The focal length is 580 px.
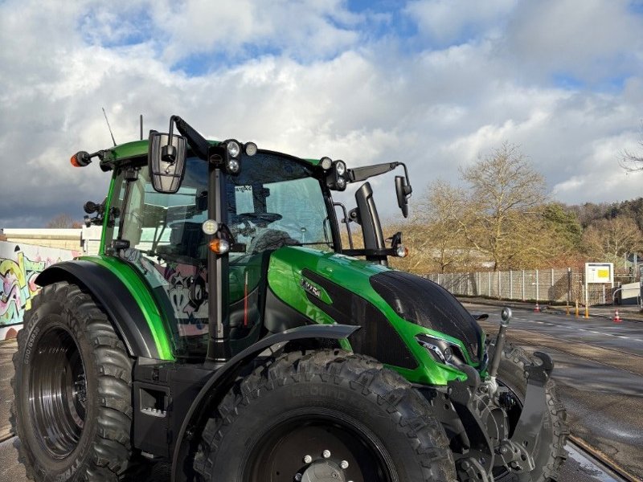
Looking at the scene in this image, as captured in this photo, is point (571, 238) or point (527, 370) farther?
point (571, 238)

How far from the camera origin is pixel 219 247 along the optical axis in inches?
130

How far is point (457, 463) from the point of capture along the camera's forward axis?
2.73m

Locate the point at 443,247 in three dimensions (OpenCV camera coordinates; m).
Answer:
(10.44, 0.52, 50.09)

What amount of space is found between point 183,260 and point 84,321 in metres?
0.79

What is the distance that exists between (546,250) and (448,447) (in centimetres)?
4638

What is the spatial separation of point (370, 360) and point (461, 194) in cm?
4714

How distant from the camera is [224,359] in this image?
3.37 metres

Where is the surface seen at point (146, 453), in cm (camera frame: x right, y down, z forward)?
(-113, 138, 379)

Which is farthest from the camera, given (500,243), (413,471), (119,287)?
(500,243)

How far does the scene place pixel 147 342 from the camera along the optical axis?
12.6 feet

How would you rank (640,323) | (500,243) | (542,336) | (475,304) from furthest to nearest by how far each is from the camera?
(500,243) → (475,304) → (640,323) → (542,336)

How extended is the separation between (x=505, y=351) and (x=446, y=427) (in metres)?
1.30

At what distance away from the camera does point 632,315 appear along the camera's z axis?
24.7 metres

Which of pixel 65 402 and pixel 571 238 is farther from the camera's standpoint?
pixel 571 238

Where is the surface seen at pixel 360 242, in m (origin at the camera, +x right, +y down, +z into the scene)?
(0.33, 0.01, 4.97)

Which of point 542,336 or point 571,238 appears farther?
point 571,238

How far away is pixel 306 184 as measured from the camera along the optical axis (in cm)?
433

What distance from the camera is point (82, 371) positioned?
14.6 feet

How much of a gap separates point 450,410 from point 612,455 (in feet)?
10.0

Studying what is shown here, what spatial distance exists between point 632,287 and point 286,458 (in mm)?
34455

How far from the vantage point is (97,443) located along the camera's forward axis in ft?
11.9

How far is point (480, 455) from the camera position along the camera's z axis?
278 centimetres
